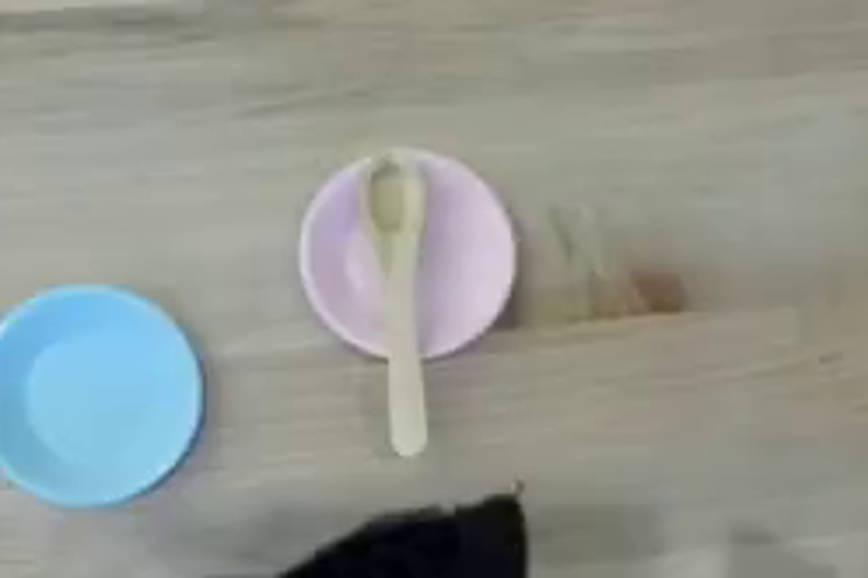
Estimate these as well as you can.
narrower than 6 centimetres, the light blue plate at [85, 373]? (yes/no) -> No.
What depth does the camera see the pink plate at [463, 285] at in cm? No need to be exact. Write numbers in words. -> Forty-seven centimetres.
